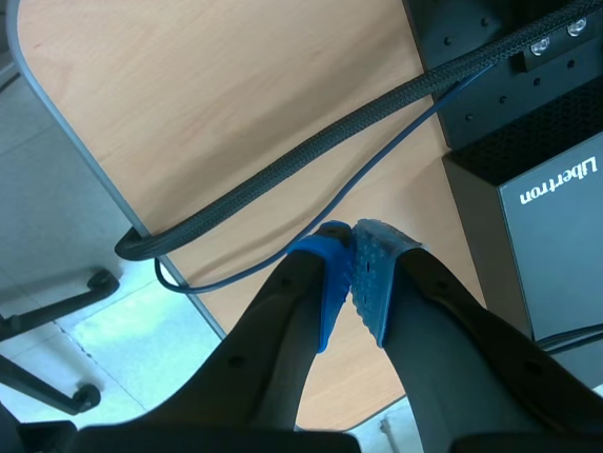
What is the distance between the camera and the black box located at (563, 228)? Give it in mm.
285 millimeters
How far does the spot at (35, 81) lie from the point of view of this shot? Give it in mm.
270 millimeters
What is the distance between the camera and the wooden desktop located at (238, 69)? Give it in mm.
284 millimeters
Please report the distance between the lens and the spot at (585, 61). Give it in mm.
310 millimeters
